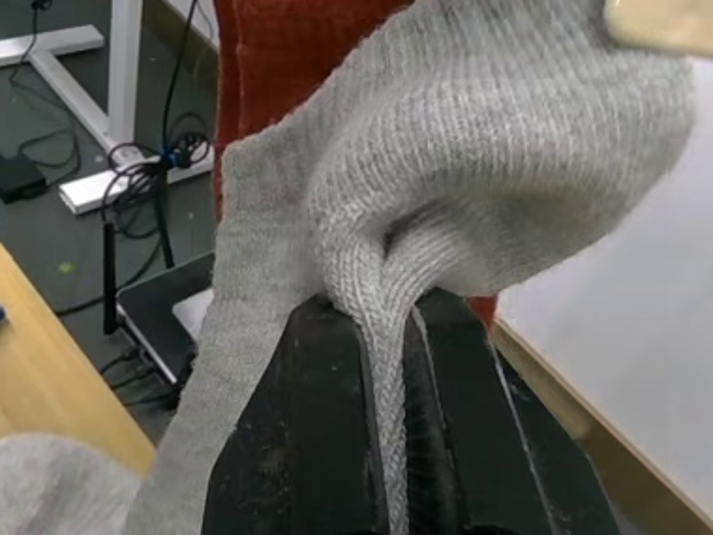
<question>Which one is more in the foreground, point 233,338 or point 518,199?
A. point 518,199
B. point 233,338</question>
<answer>A</answer>
<question>Is the light grey knit ankle sock located at 496,183 more distant from the camera than 3.5 centimeters?
A. Yes
B. No</question>
<answer>A</answer>
<question>what is distance of point 318,235 to the camera
A. 8.7 centimeters
B. 5.3 centimeters</question>
<answer>A</answer>
<question>Determine whether point 531,425 is located at a distance greater than 4 centimeters from the camera.
A. No
B. Yes</question>
<answer>B</answer>
